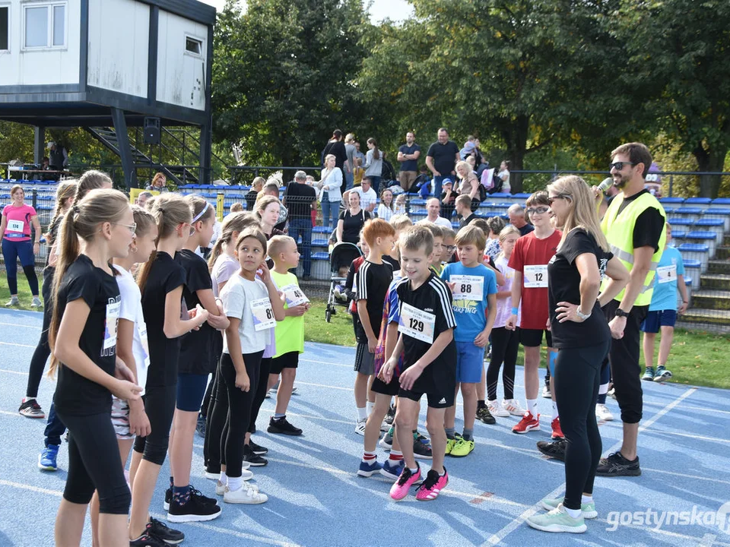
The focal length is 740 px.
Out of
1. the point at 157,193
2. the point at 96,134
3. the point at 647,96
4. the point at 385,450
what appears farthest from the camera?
the point at 96,134

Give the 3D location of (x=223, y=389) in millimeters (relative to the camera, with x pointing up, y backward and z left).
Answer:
(-786, -4989, 962)

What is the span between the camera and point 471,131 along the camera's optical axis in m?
26.8

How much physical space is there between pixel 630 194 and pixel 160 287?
3381 mm

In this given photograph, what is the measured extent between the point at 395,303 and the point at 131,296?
217cm

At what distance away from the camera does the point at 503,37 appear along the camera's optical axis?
2491 centimetres

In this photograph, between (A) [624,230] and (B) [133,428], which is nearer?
(B) [133,428]

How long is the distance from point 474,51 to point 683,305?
16.6 meters

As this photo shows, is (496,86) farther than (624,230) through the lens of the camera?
Yes

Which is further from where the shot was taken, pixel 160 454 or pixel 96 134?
pixel 96 134

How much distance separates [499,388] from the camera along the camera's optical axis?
8925 mm

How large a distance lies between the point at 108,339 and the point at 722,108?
22.6 m

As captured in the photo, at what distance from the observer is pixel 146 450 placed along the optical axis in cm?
405

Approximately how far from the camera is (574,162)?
36.1 meters

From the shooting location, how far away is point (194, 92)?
24609 mm

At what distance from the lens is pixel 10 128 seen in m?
37.5

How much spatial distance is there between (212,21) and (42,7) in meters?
5.56

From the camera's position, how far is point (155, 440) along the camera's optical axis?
4021 mm

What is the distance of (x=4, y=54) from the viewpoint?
847 inches

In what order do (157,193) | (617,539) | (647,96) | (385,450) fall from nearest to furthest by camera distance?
1. (617,539)
2. (385,450)
3. (157,193)
4. (647,96)

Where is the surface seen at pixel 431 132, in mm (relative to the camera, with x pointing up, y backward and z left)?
(5439, -28542, -2563)

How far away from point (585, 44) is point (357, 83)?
9.52 metres

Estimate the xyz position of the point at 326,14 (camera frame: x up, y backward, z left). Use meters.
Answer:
(10.88, -31.02, 1.62)
